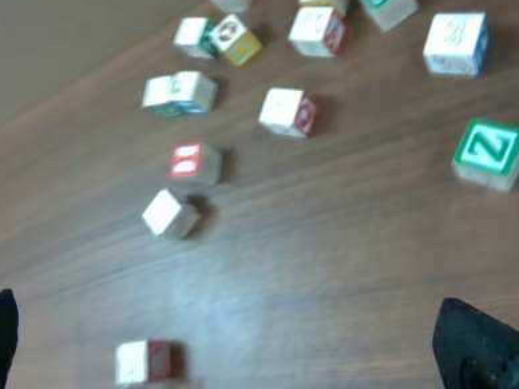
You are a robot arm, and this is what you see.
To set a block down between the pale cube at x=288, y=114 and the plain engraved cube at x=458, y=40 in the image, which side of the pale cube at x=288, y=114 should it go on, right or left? right
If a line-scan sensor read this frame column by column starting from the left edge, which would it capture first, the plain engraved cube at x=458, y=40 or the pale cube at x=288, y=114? the pale cube
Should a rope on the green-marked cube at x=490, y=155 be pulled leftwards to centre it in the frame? yes
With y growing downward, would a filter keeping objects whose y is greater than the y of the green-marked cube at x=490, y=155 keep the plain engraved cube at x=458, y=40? no
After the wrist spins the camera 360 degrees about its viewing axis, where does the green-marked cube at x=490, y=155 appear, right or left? right
